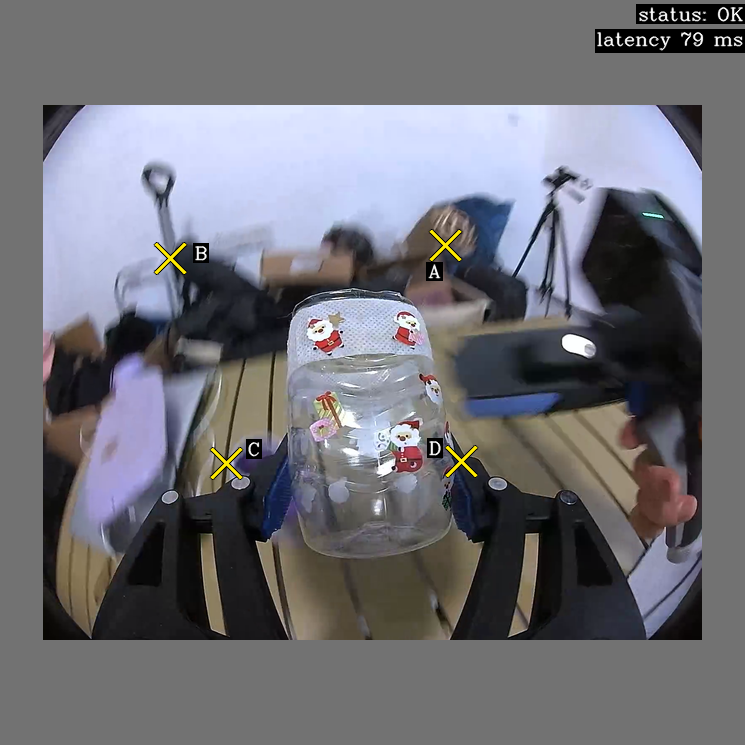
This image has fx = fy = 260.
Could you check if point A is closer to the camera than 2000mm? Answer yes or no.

yes

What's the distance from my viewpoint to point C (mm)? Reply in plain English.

Looks like 263mm.

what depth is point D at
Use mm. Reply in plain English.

94mm.

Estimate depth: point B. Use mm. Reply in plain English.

512mm from the camera.

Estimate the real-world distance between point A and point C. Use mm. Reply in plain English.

Just about 913mm.

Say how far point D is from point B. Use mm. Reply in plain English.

approx 822mm

